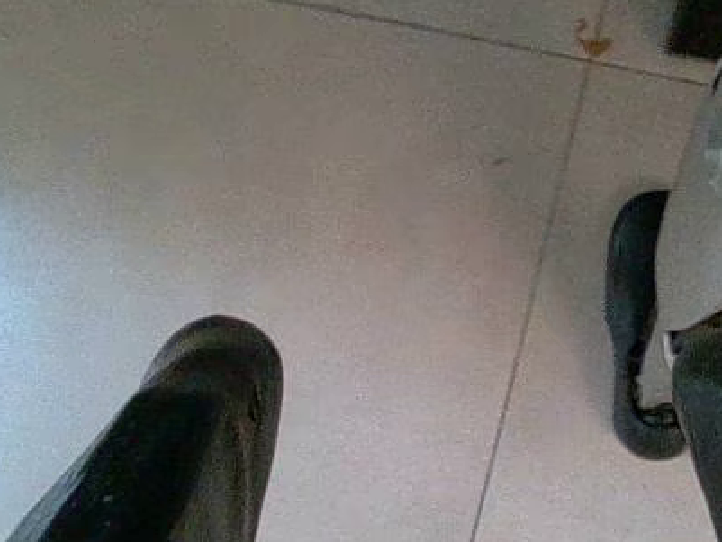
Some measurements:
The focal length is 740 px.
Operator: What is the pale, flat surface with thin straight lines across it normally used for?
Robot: Walking and standing on
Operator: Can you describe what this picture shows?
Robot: A grainy view of a pale tiled floor with thin dark lines, a dark rounded gripper finger at the lower left, black and grey objects at the right edge, and a small orange-brown scrap near the top right.
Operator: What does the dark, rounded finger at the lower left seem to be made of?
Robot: Dark plastic or rubber
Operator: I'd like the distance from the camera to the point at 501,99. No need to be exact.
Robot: about 54 centimeters
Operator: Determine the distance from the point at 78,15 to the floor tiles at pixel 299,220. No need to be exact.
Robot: about 23 centimeters
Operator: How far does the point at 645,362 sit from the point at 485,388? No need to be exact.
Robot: about 13 centimeters
